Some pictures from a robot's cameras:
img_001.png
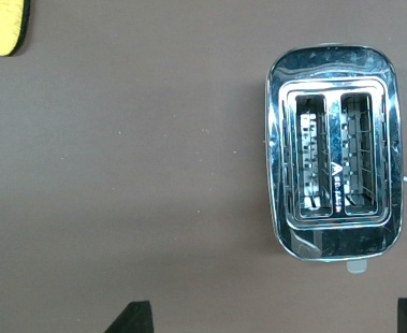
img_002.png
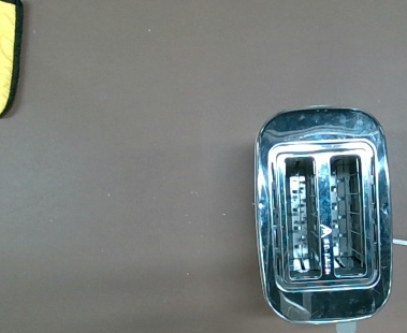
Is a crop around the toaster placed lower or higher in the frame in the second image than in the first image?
lower
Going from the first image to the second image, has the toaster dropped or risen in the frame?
dropped
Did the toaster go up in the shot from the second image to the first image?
yes
